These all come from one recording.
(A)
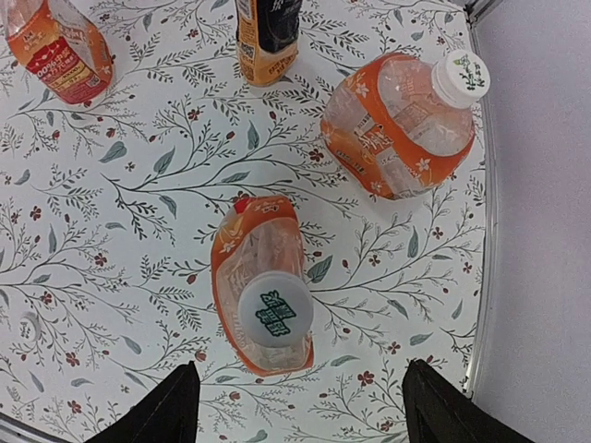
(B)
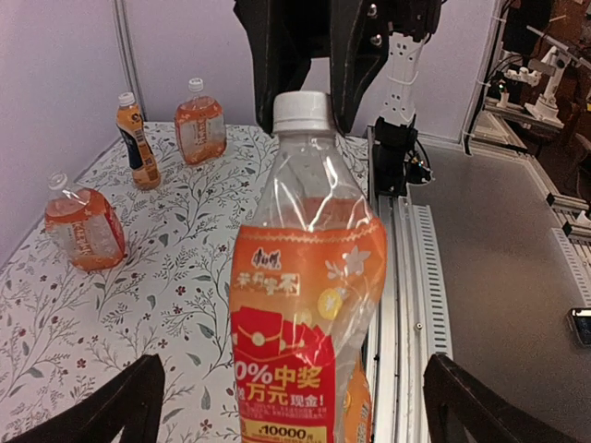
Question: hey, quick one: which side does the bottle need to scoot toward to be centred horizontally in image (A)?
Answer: left

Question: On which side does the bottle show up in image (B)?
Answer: left

